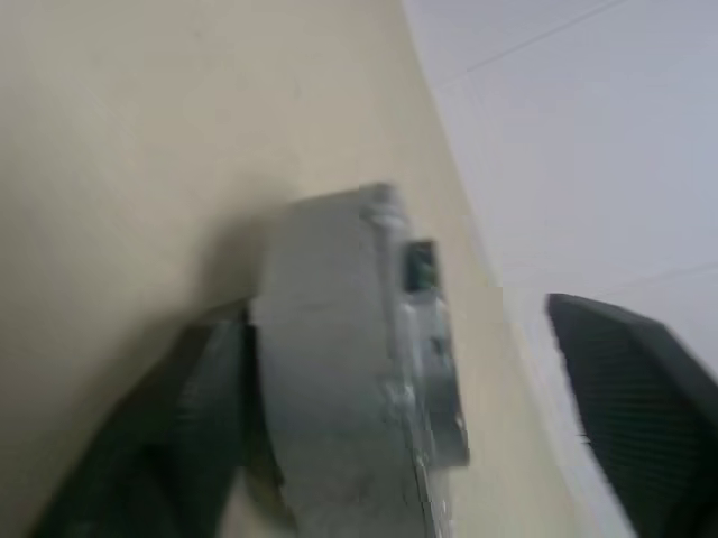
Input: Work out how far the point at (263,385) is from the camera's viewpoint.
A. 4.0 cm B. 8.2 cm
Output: B.
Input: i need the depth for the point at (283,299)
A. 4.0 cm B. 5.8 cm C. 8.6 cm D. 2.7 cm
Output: C.
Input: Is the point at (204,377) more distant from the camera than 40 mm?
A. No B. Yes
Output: B.
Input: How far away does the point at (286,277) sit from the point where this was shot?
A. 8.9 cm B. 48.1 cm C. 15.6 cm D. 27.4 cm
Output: A.
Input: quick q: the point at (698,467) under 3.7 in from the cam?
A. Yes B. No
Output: A.
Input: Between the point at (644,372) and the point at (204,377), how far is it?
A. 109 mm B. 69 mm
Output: B.
